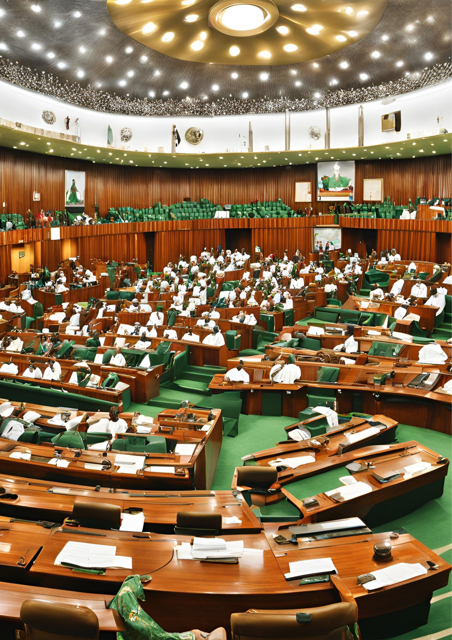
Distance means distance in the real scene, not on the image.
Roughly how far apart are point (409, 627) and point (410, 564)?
0.59m

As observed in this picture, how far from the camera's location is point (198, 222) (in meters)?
29.4

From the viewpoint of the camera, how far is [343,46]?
63.6ft

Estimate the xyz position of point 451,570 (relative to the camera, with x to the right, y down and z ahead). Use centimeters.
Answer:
(185, 205, 449)

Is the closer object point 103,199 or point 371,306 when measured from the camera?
point 371,306

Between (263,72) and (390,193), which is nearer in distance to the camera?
(263,72)

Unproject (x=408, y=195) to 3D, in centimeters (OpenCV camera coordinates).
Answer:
(908, -620, 2727)

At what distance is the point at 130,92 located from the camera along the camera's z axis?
24.5m

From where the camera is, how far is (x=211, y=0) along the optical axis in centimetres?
1573

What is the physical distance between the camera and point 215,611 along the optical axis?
3.83 meters

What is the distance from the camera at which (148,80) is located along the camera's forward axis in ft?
76.6

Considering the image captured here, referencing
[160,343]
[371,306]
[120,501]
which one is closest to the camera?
[120,501]

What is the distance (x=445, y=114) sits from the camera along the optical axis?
73.1 feet

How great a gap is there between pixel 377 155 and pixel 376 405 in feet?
67.1

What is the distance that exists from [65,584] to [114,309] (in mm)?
12377

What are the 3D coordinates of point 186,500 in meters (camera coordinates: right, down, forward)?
(-0.38, 1.73, 5.25)

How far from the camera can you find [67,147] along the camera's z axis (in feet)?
72.2

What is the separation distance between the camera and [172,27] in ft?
57.4

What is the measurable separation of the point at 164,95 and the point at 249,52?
256 inches

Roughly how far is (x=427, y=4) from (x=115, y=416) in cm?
1513

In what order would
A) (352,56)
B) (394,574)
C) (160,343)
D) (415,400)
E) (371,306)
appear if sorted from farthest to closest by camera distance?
(352,56)
(371,306)
(160,343)
(415,400)
(394,574)

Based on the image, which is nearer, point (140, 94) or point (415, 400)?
point (415, 400)

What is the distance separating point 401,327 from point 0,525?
11.3 m
